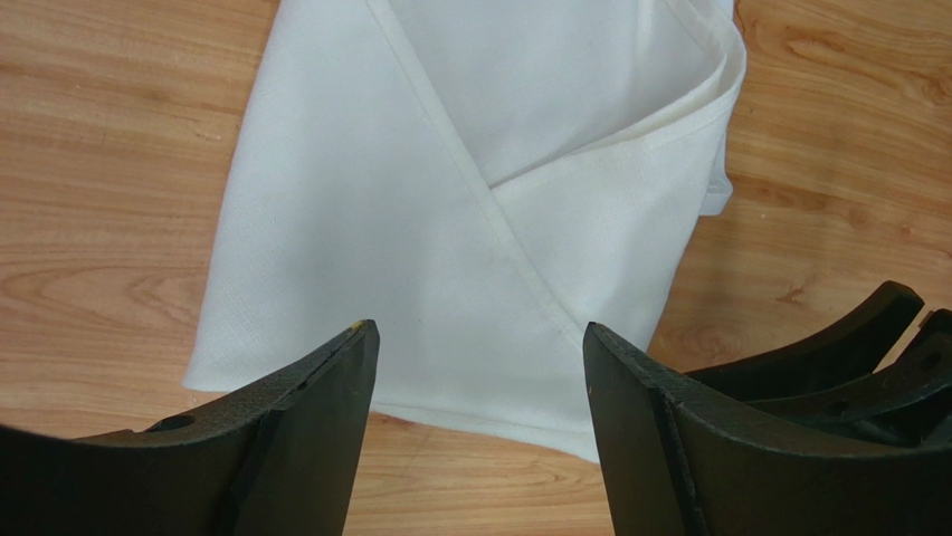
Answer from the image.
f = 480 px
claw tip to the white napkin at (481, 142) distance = 12.1 centimeters
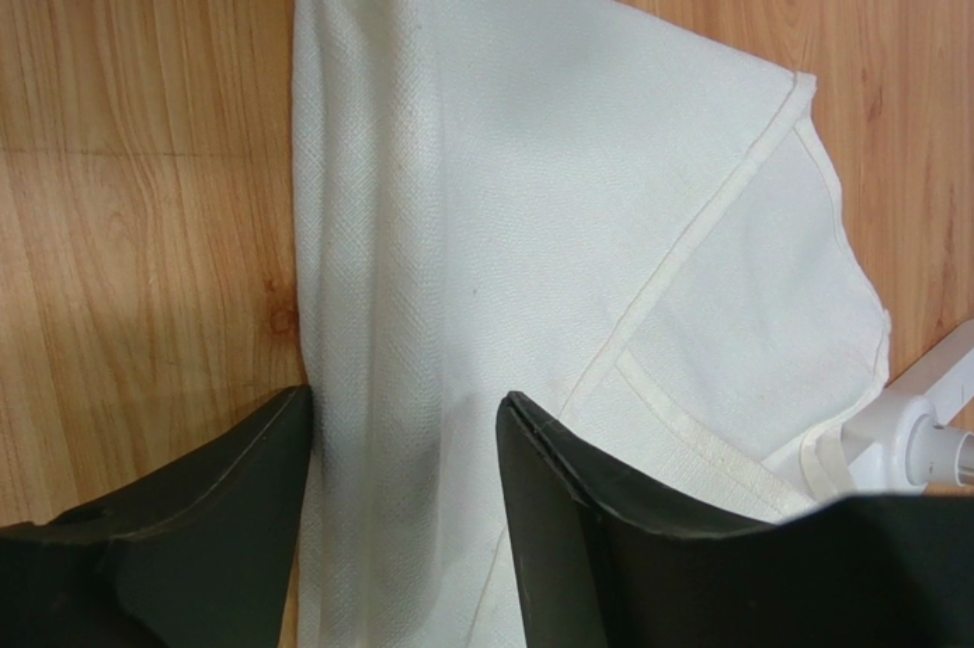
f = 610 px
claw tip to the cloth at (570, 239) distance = 8.0 centimeters
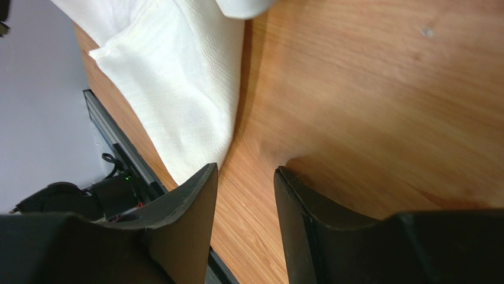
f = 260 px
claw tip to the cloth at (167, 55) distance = 12.0 centimeters
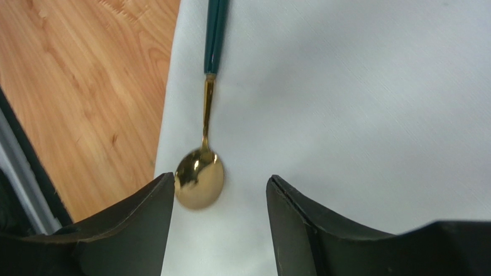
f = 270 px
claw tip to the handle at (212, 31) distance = 11.9 centimeters
